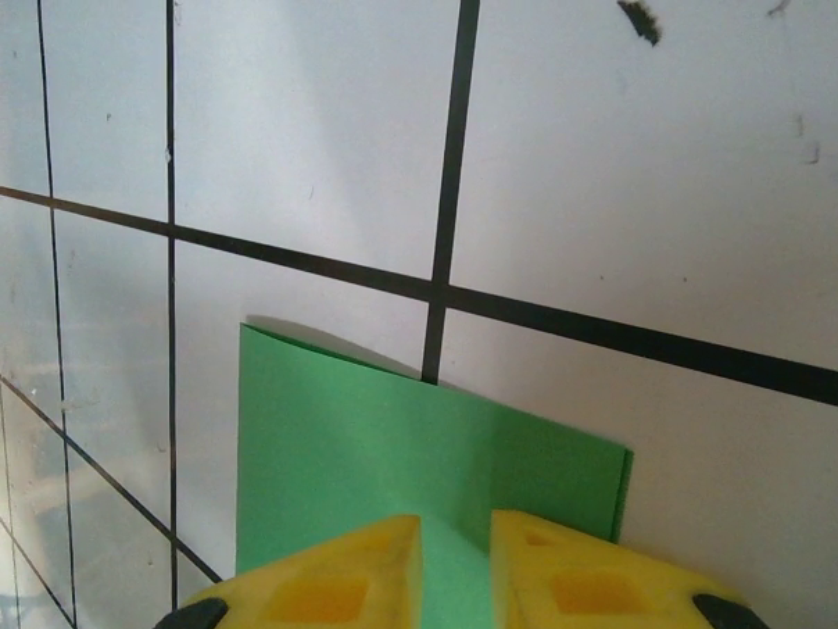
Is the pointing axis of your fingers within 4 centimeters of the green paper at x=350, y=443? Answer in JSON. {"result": true}
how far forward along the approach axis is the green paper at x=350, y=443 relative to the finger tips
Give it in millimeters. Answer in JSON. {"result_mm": 26}
